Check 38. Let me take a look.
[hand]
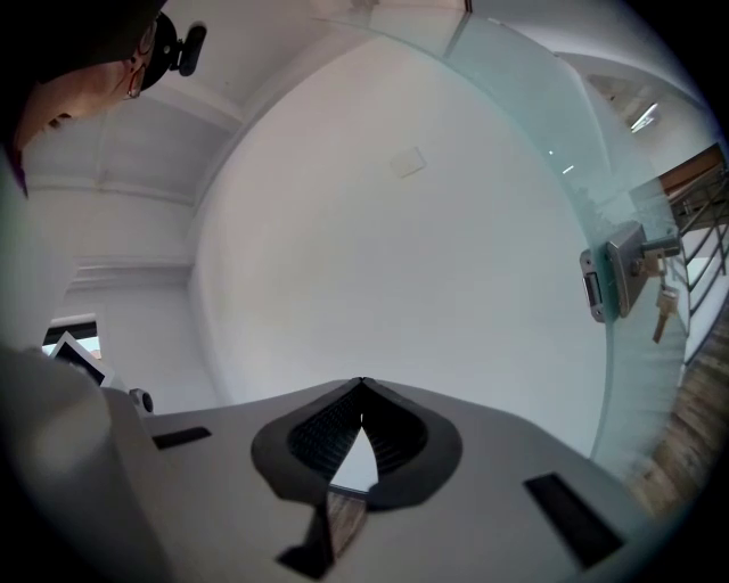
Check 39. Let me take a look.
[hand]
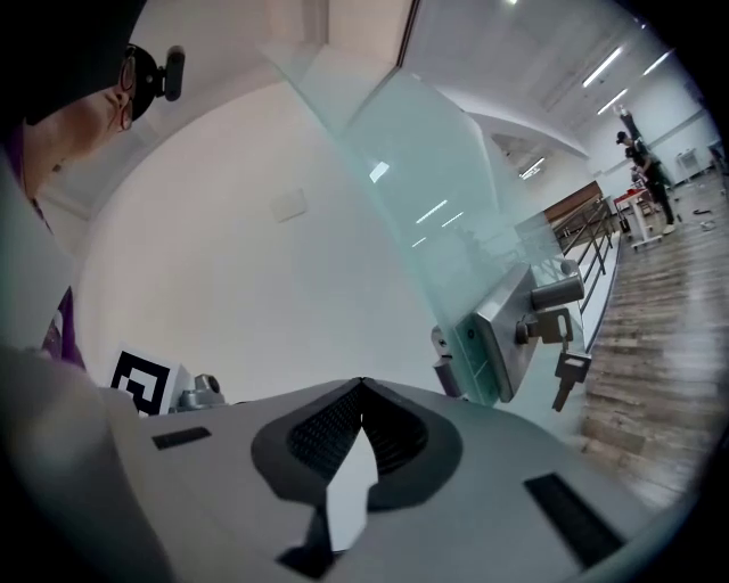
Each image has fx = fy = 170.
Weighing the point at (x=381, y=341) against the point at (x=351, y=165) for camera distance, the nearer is the point at (x=381, y=341).
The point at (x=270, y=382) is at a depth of 38.8 centimetres.
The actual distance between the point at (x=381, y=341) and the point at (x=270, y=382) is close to 31.1 centimetres.
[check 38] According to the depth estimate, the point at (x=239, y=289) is 82.7 centimetres from the camera.
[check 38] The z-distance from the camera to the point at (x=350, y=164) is 52.7 centimetres.
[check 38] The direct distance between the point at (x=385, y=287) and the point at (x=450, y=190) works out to 34.5 centimetres.
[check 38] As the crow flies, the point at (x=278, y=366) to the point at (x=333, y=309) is 44.4 centimetres.
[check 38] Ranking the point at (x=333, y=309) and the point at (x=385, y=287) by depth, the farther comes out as the point at (x=333, y=309).
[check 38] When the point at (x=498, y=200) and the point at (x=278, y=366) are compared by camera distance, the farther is the point at (x=278, y=366).
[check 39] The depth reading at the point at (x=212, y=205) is 42.9 centimetres.
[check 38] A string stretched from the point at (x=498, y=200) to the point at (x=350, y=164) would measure 49.4 centimetres.
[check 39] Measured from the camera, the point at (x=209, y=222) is 42.1 centimetres away.
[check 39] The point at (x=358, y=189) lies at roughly 49.1 centimetres from the camera.
